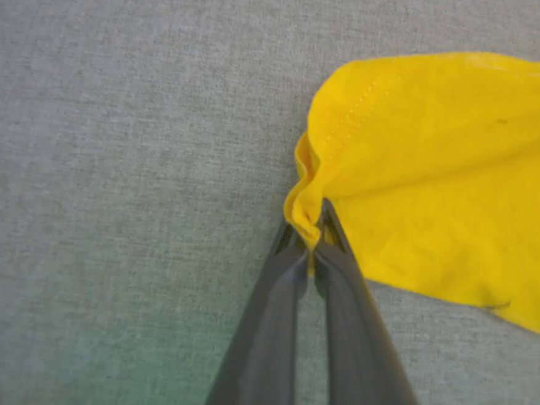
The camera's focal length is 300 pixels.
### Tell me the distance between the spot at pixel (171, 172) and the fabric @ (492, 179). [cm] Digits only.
12.5

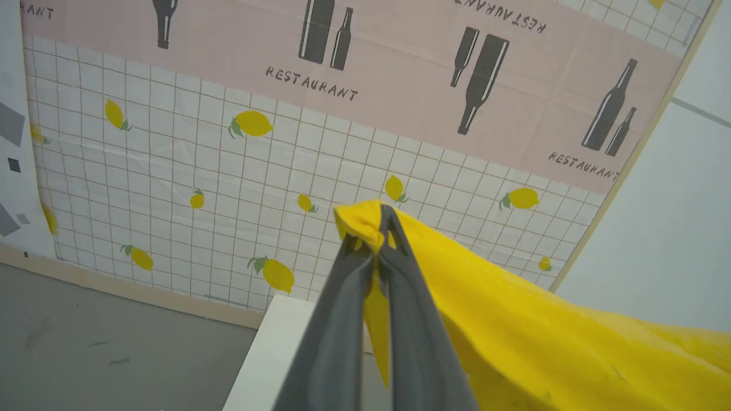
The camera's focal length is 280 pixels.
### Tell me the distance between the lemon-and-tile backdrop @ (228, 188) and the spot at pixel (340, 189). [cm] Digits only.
24.7

